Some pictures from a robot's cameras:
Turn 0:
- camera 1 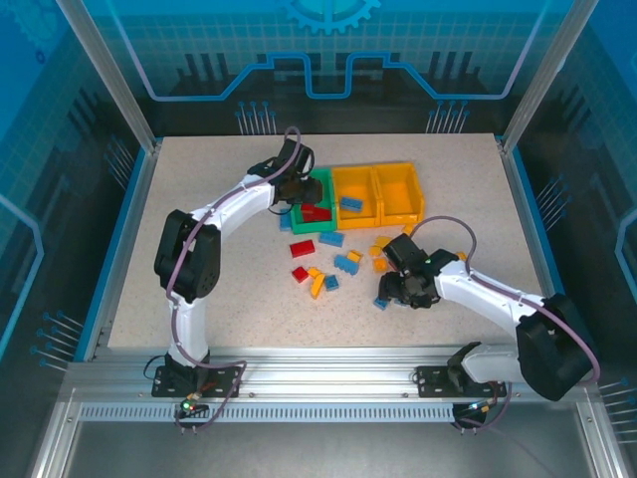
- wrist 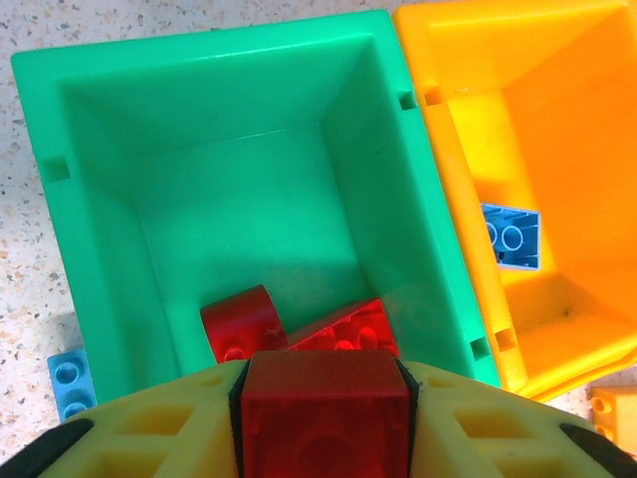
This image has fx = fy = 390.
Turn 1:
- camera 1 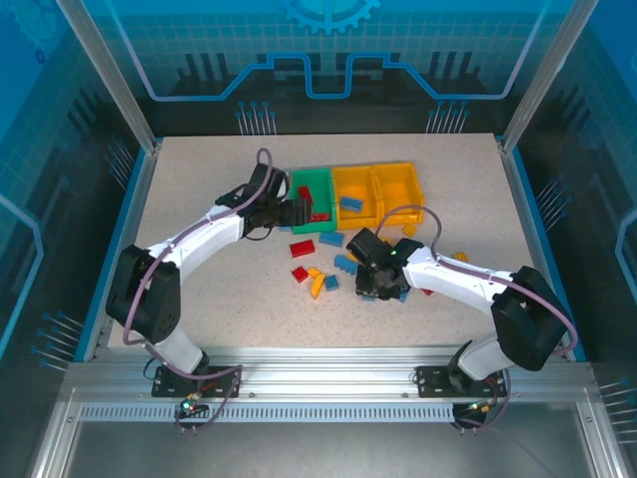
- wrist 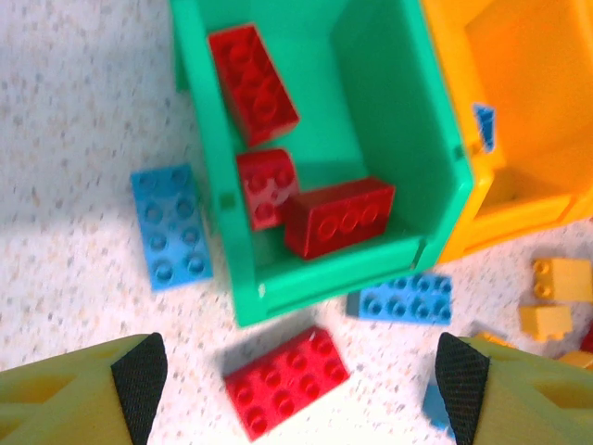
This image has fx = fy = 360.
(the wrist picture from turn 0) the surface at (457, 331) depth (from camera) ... 131 millimetres.
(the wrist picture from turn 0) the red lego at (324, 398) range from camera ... 71 millimetres.
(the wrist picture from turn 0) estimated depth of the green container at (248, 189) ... 194 millimetres.
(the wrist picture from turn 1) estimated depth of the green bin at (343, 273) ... 188 millimetres.
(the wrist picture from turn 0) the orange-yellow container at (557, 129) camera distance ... 207 millimetres.
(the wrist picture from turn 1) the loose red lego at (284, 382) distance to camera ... 193 millimetres.
